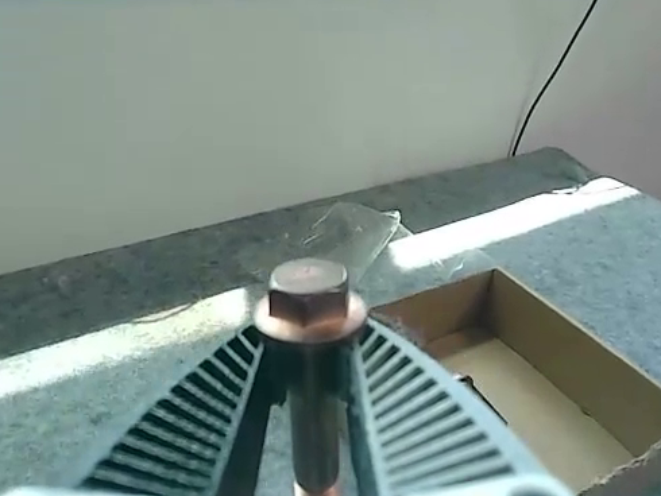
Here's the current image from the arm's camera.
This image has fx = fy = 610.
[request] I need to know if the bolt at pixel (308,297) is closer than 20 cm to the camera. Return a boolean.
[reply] true
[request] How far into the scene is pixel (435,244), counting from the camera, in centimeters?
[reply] approximately 55.2 cm
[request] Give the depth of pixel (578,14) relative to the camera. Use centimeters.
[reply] approximately 68.8 cm
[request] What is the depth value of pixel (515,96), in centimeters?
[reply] approximately 70.1 cm
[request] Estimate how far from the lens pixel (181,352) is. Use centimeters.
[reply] approximately 40.7 cm
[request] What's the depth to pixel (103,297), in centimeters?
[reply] approximately 45.0 cm
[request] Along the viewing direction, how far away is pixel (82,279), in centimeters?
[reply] approximately 46.8 cm
